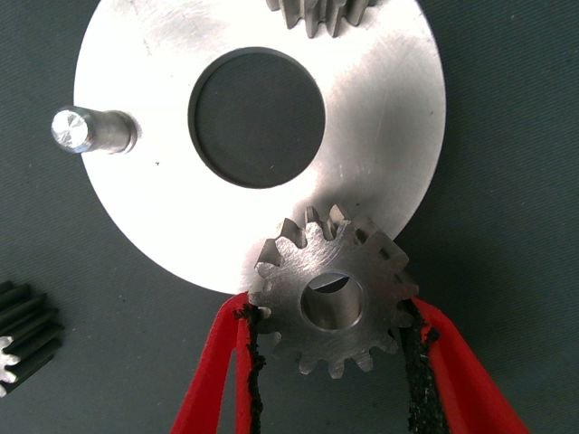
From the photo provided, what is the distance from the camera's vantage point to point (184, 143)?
0.128 meters

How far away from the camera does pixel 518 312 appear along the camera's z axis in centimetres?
14.5

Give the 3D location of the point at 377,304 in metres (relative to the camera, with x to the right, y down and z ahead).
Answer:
(0.020, 0.020, 0.085)

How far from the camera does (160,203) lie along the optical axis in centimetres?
13.2

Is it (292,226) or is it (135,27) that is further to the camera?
(135,27)

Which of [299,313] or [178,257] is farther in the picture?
[178,257]

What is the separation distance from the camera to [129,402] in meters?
0.158

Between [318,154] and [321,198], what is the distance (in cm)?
1.6

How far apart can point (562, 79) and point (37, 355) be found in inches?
9.07

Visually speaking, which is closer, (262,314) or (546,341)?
(262,314)

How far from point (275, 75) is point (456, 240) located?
0.095 meters

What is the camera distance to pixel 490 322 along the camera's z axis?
146 mm

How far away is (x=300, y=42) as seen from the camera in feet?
0.395

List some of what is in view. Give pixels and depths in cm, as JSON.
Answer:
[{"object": "carrier disc", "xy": [380, 108], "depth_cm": 12.4}, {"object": "planetary gear", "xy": [334, 299], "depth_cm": 9.9}, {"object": "dark mat", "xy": [507, 181], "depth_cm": 13.4}]

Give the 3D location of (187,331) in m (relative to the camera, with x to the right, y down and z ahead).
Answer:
(-0.046, 0.048, 0.150)

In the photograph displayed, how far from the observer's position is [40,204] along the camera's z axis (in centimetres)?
14.1

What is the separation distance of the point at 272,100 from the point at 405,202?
0.062 meters

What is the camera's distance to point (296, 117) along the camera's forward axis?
0.432 feet
